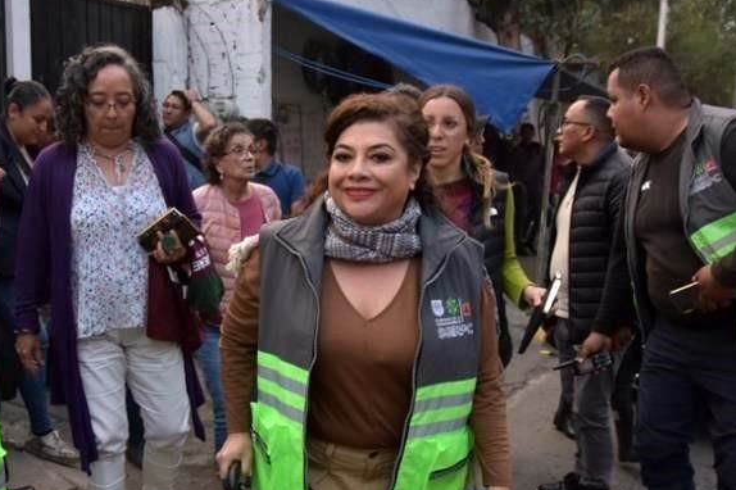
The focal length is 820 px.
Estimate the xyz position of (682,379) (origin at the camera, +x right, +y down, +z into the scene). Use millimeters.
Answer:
(1191, 510, 3128)

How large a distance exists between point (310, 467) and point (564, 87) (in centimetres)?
1002

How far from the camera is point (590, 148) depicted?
389cm

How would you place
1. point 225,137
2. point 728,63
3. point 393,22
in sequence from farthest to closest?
point 728,63 > point 393,22 > point 225,137

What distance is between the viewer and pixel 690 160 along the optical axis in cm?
299

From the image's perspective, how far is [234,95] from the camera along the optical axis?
24.3 feet

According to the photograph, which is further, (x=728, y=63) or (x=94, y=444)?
(x=728, y=63)

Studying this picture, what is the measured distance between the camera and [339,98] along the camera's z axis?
1071cm

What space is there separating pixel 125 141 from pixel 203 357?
1.49 meters

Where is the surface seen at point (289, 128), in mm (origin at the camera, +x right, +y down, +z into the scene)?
(-968, -1408, 10059)

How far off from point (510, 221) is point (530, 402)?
2655 mm

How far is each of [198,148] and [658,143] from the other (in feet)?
10.8

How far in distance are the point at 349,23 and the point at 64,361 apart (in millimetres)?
5690

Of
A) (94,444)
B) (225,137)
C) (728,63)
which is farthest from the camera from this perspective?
(728,63)

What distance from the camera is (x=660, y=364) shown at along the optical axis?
3172 millimetres

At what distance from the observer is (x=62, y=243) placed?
2.79 metres

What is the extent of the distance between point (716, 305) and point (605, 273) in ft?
2.82

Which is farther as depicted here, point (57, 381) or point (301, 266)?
point (57, 381)

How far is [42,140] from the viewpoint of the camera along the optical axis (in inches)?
152

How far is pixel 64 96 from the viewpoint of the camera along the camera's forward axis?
288 cm

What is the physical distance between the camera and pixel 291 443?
1.95 meters

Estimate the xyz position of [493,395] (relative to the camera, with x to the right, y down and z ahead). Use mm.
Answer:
(336, 407, 2202)

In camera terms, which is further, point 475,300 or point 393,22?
point 393,22
